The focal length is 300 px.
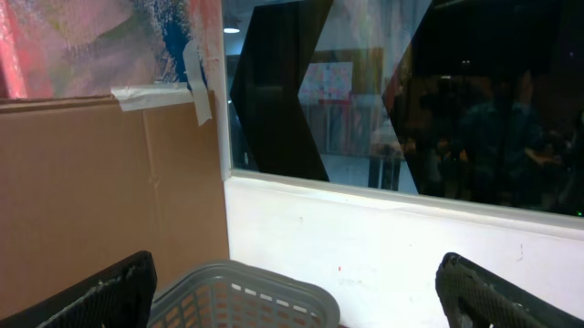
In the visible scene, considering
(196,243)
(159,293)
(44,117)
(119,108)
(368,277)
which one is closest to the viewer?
(44,117)

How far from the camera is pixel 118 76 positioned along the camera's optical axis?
54.7cm

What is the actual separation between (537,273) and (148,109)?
82.9cm

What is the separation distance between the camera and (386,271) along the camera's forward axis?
696 millimetres

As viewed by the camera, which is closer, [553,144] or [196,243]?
[553,144]

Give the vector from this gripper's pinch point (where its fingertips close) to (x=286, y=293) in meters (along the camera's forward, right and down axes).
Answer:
(0.428, -0.011, 0.196)

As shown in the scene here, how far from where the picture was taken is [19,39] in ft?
1.366

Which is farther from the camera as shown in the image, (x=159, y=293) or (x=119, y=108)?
(x=119, y=108)

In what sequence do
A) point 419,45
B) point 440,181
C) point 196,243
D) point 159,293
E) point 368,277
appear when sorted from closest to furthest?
point 159,293
point 419,45
point 440,181
point 368,277
point 196,243

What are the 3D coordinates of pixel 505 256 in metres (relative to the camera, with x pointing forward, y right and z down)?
(0.576, 0.417, 0.181)

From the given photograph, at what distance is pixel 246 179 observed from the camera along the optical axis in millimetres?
846

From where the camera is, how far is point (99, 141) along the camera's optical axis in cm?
52.4

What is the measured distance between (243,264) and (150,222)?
231 mm

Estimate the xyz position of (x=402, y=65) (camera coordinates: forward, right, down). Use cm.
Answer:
(61.5, 22.7, -20.7)

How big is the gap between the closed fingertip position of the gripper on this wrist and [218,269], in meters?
0.537

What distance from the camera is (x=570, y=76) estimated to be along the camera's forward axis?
0.501 m

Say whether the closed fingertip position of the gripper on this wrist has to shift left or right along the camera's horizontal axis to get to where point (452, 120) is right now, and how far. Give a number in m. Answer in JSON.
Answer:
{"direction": "right", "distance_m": 0.321}

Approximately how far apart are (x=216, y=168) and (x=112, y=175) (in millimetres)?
294

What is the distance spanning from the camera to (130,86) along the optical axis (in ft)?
1.871

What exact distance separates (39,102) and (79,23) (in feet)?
0.486

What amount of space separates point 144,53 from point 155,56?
0.027 meters

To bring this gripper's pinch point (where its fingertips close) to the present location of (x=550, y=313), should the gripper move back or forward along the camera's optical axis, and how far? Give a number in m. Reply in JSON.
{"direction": "back", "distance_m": 0.037}

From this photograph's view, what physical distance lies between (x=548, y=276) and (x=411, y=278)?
249 millimetres

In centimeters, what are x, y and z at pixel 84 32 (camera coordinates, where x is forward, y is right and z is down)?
(48.7, -34.8, -22.0)

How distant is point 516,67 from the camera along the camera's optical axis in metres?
0.531

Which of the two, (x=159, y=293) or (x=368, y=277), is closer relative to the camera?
(x=159, y=293)

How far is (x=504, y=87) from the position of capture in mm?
545
